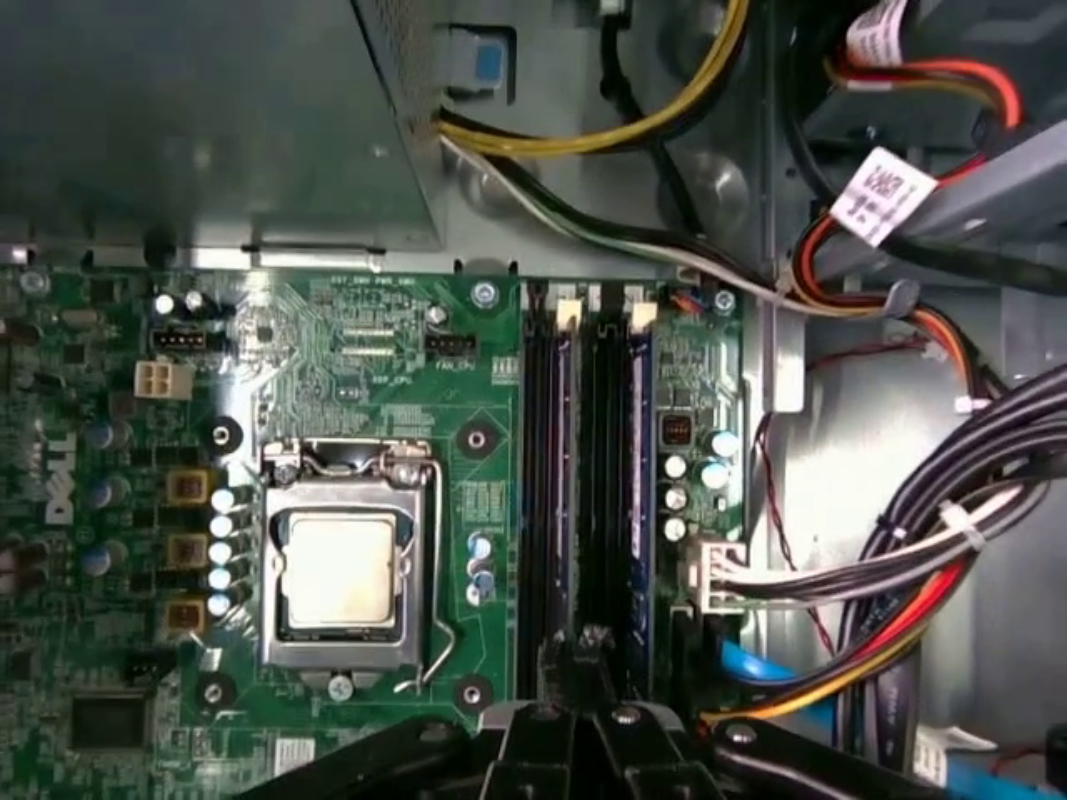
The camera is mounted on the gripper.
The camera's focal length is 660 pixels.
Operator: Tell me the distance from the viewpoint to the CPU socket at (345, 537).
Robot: 18.8 cm
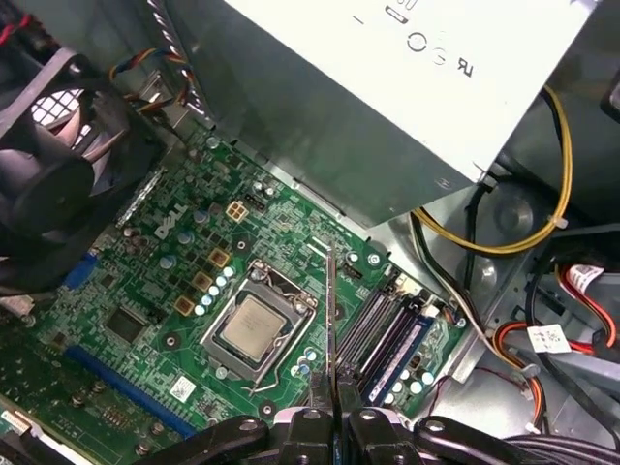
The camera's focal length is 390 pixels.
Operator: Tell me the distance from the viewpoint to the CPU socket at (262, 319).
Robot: 24.1 cm
